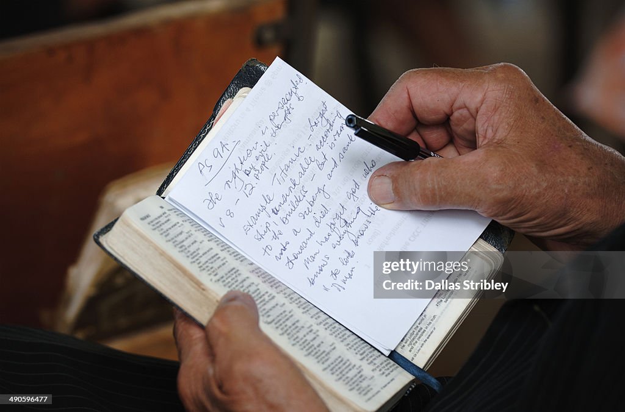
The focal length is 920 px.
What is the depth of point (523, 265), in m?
0.497
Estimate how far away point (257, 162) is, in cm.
45.5
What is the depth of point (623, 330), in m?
0.380
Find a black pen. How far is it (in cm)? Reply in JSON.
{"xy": [387, 139], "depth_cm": 46.3}
